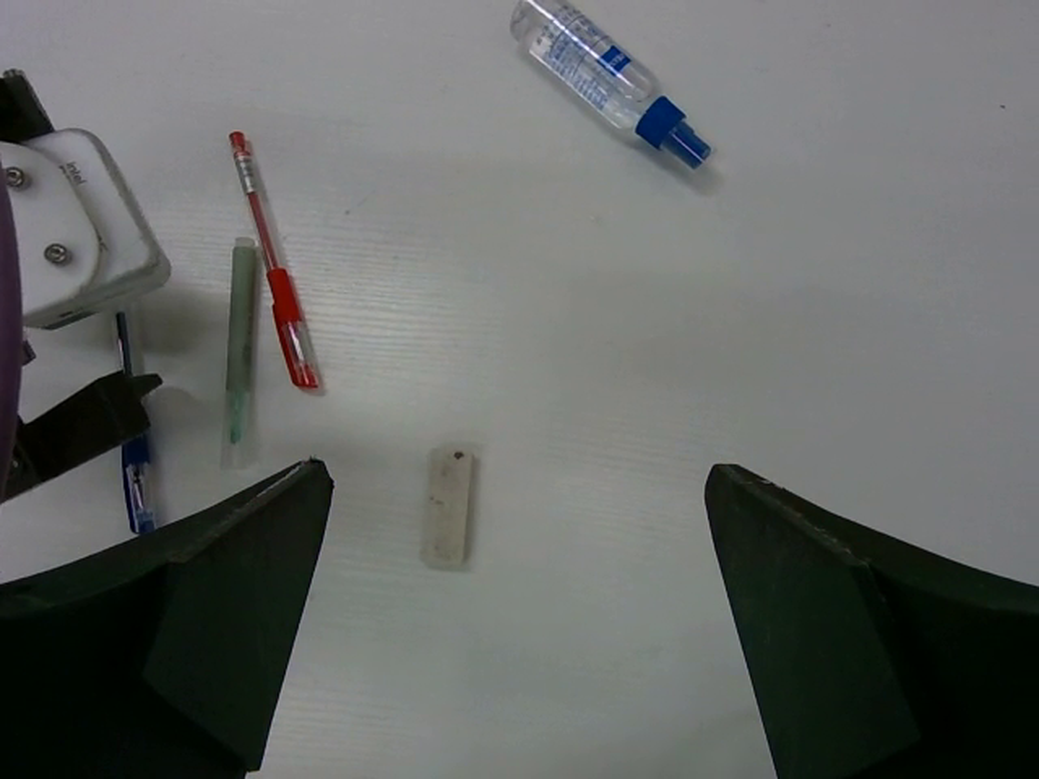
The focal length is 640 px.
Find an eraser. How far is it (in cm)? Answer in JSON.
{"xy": [445, 528], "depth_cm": 30.0}
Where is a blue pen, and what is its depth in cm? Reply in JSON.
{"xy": [138, 471], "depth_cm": 30.8}
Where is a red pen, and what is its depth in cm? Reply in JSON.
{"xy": [289, 325], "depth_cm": 31.9}
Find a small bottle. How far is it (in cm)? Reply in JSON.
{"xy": [554, 31], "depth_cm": 33.2}
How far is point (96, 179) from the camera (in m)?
0.16
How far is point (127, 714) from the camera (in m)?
0.08
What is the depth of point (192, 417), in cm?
31.7
